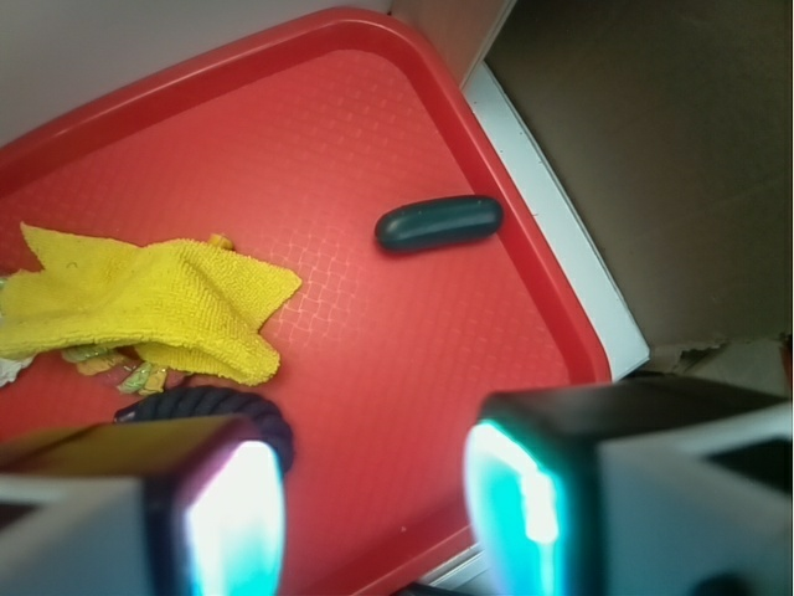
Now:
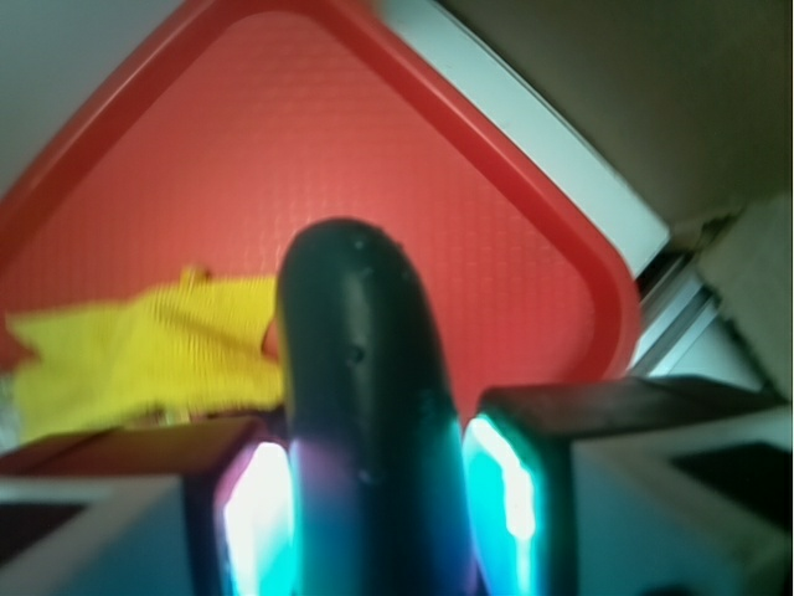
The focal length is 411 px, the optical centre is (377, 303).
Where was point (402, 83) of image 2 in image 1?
[460, 150]
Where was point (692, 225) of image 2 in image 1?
[672, 350]
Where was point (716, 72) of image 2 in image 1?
[728, 219]
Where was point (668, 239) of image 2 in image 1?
[647, 358]
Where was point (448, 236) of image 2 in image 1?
[459, 291]
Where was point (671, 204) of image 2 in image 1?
[659, 328]
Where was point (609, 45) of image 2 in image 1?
[644, 174]
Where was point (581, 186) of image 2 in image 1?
[584, 288]
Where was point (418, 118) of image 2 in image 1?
[464, 183]
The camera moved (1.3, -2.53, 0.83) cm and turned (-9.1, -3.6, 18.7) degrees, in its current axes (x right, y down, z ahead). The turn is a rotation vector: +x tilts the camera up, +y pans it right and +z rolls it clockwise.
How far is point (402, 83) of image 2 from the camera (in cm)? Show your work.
Match in image 1: (460, 150)
Lens distortion: small
With the camera's turn undone = (460, 150) rotated by (9.1, 3.6, -18.7) degrees = (425, 44)
Shift in y = 44 - 83 = -39 px
Pixels from centre = 44 - 303 = -259 px
Depth = (focal length · move down - pixels from centre · move ahead) / shift = (411 · (-2.53) - (-259) · 0.83) / (-39) = (-1039.83 - (-214.97)) / (-39) = -824.86 / (-39) = 21.2 cm
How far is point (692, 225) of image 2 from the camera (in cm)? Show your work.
Match in image 1: (672, 350)
Lens distortion: too large to triangulate
Depth ≈ 21.7 cm
